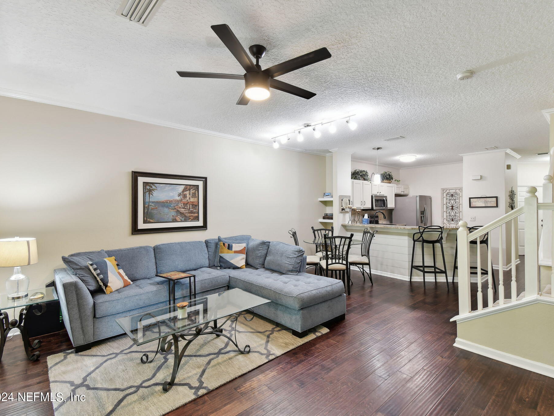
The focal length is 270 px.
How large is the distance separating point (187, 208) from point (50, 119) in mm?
1976

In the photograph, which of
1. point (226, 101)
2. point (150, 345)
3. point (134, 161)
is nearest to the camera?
point (150, 345)

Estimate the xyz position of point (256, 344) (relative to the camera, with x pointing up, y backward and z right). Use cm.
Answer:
(-140, -282, -20)

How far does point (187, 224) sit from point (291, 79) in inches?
111

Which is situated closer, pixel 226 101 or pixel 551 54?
pixel 551 54

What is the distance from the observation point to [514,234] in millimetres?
2459

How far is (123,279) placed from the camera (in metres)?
3.38

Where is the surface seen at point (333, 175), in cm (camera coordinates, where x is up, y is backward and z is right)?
(74, -623, 131)

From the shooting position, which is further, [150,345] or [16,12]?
[150,345]

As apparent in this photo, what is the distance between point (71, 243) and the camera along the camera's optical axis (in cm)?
356

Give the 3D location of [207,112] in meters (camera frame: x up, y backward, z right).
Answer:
(1.32, -3.81, -0.95)

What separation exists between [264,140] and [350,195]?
8.23ft

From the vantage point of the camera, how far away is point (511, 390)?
6.54 feet

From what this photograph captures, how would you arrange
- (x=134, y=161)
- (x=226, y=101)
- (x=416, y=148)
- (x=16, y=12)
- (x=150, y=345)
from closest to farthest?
(x=16, y=12) < (x=150, y=345) < (x=226, y=101) < (x=134, y=161) < (x=416, y=148)

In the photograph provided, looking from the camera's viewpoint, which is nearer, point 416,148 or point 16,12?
point 16,12

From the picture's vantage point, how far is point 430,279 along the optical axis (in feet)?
16.5

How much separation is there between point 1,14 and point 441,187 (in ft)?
29.5

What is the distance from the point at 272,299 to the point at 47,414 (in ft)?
6.53

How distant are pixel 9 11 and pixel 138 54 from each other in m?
0.77

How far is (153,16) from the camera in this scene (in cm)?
189

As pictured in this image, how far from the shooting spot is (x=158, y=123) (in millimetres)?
4210

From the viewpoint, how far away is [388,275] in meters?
5.38

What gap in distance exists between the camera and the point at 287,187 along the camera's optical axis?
5871mm
